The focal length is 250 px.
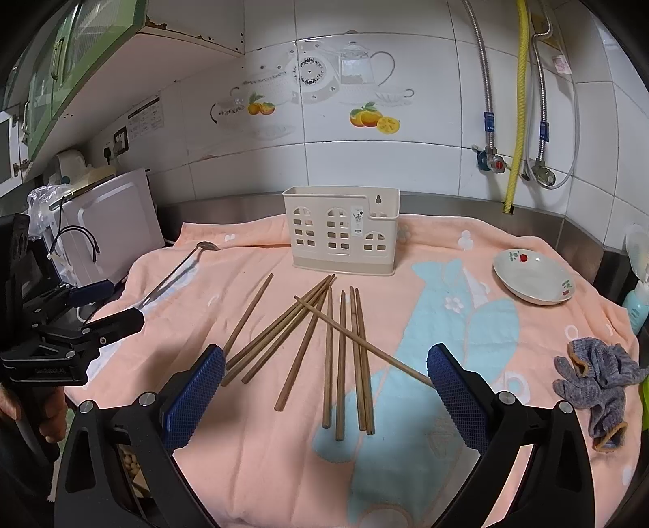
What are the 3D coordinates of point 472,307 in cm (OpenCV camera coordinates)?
(23.3, 4.9, 34.0)

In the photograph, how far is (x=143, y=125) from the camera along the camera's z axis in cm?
49.6

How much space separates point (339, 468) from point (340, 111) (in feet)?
1.848

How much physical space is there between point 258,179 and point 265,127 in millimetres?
127

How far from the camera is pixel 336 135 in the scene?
45.6 cm

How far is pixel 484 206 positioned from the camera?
436 mm

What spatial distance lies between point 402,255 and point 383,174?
0.570 feet

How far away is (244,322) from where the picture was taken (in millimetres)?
347

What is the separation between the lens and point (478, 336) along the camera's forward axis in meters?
0.288

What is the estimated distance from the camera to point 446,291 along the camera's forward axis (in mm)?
382

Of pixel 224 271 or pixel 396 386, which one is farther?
pixel 224 271

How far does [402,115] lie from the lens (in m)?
0.404

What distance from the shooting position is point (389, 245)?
0.405 m

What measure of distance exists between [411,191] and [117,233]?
2.275 feet

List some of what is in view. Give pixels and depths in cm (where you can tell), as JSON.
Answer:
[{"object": "chopsticks", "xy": [328, 365], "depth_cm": 27.4}, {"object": "small white plate", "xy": [534, 276], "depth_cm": 36.6}, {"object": "spoon", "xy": [207, 245], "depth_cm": 52.6}, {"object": "holder", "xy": [343, 231], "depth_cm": 40.7}, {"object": "grey knit glove", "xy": [600, 377]}]

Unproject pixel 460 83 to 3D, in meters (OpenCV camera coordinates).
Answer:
(0.274, -0.384, 0.329)

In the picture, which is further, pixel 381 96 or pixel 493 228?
pixel 493 228

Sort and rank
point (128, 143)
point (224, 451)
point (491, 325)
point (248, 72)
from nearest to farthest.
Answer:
point (224, 451), point (491, 325), point (248, 72), point (128, 143)
